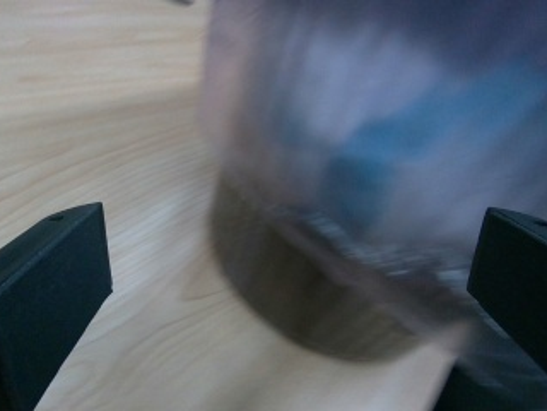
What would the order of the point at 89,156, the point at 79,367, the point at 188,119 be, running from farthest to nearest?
the point at 188,119, the point at 89,156, the point at 79,367

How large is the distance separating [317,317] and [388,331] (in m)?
0.039

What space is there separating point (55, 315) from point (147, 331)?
0.387 ft

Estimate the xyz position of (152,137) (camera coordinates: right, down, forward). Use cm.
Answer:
(-9.3, -5.2, 28.0)

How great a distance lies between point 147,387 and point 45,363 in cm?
10.8

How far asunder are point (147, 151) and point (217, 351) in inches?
6.08

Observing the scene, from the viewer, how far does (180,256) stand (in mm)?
213

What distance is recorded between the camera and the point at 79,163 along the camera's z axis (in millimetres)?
235

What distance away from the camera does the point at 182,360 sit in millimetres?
172

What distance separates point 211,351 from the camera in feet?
0.589

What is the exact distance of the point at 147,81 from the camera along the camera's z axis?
335 mm

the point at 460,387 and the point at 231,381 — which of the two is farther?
the point at 460,387

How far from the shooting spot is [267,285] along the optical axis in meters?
0.211

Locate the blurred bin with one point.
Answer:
[405,129]

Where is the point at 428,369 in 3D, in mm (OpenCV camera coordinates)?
(89, 94, 218)

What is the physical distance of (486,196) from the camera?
0.127m

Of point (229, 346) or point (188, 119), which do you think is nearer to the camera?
point (229, 346)

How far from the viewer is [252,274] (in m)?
0.214
